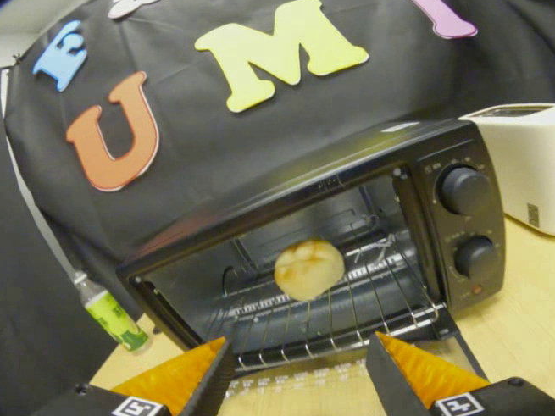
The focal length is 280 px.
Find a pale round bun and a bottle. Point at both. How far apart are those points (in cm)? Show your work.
Pale round bun: pixel (309, 268), depth: about 23.0 cm
Bottle: pixel (113, 315), depth: about 36.4 cm
Gap in the image plane: about 33.0 cm
Depth gap = 36.4 - 23.0 = 13.4 cm
Total distance = sqrt(gap in the image plane^2 + depth gap^2) = sqrt(33.0^2 + 13.4^2) = 35.6 cm
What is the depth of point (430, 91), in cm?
44.7
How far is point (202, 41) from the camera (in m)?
0.446
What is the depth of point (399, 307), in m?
0.214
